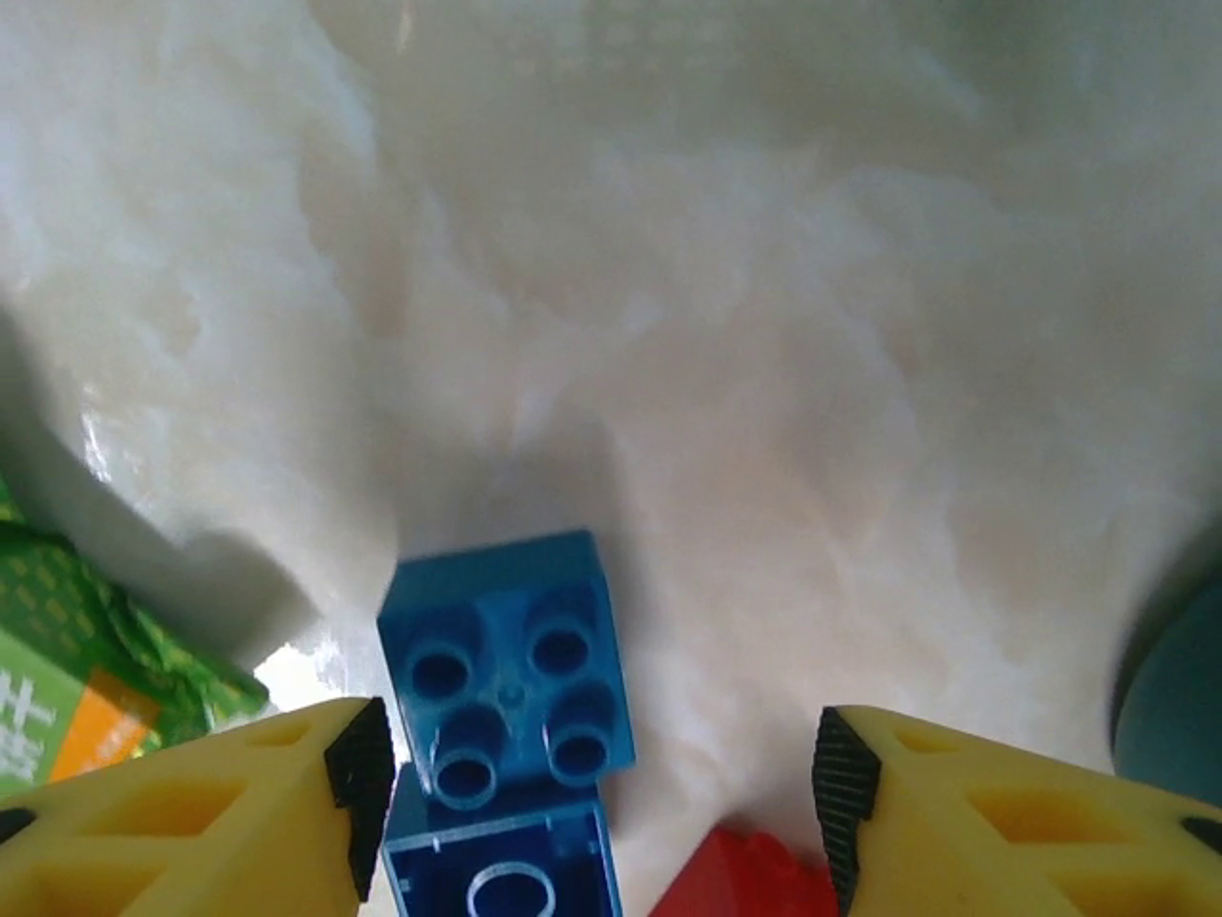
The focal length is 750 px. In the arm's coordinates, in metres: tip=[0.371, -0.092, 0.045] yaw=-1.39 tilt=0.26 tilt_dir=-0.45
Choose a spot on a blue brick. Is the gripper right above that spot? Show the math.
Blue brick: pixel (499, 635)
Spot straight below the gripper: (593, 695)
Error right in the image ~ -0.013 m
Error up in the image ~ 0.009 m
Image right, in the arm's axes = (cos(yaw), sin(yaw)) = (cos(-1.39), sin(-1.39)) = (0.180, -0.984)
Image up, in the arm's axes = (-sin(yaw), cos(yaw)) = (0.984, 0.180)
Move = error right * image right + error up * image up = -0.013 * (0.180, -0.984) + 0.009 * (0.984, 0.180) = (0.007, 0.014) m
Target = tip + move = (0.371, -0.092) + (0.007, 0.014) = (0.378, -0.078) m
Length of the move = sqrt(0.007**2 + 0.014**2) = 0.016 m
Lined up (within 0.02 m)? 0.016 < 0.02, so yes
